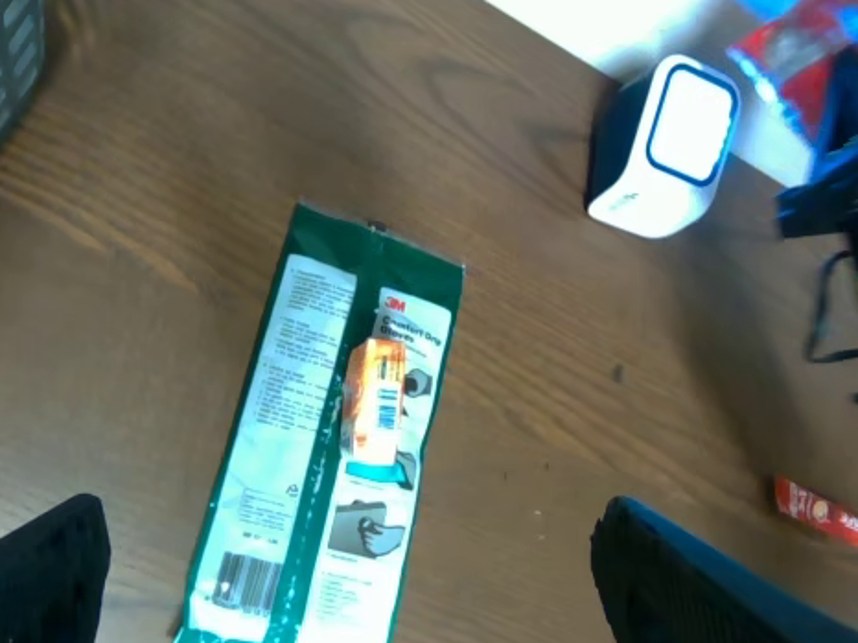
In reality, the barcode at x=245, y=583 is 35 millimeters wide.
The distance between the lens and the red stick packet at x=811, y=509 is 525 millimeters.
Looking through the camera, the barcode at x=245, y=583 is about 355 millimeters away.
